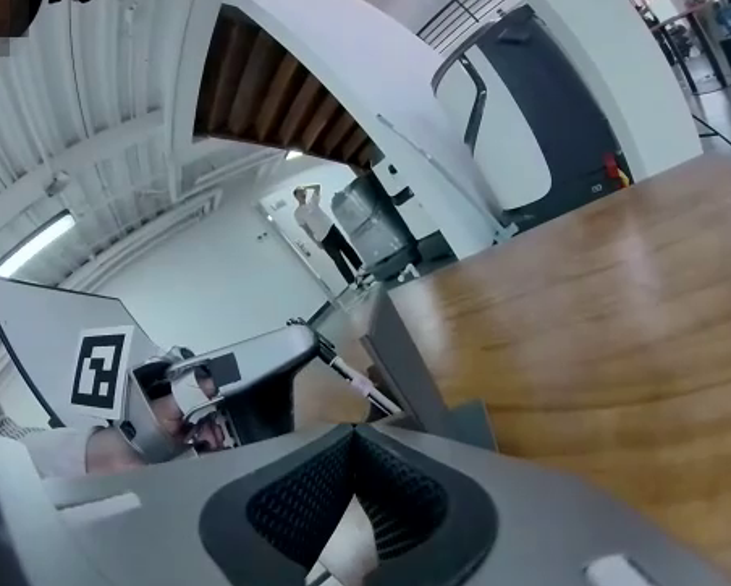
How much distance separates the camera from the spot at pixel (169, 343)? 2.48 m
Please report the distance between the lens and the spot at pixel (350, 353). 0.56 m
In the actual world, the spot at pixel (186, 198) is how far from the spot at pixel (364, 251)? 2.30 m
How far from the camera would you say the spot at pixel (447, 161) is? 1.16 m
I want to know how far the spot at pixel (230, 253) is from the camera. 3.13 m
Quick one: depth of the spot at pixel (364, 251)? 2.67 m
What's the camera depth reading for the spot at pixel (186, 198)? 2.49 m
